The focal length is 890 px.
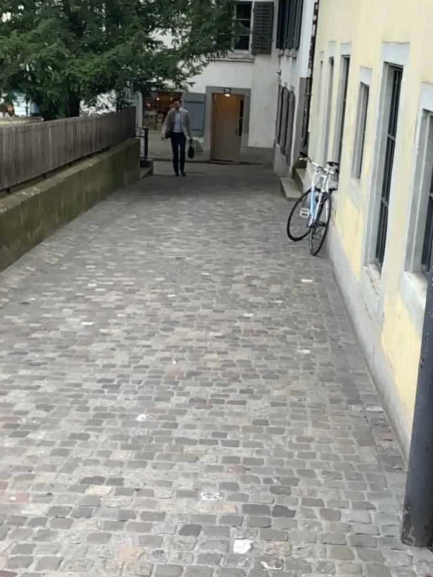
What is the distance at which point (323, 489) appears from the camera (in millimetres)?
3582

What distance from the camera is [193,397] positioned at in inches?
183

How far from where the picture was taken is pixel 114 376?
16.2 ft

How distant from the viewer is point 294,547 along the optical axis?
3.10m

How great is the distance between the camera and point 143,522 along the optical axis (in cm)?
327

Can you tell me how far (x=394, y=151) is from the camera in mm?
4901

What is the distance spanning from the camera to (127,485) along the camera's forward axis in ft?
11.8

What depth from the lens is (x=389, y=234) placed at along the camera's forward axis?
4.89m
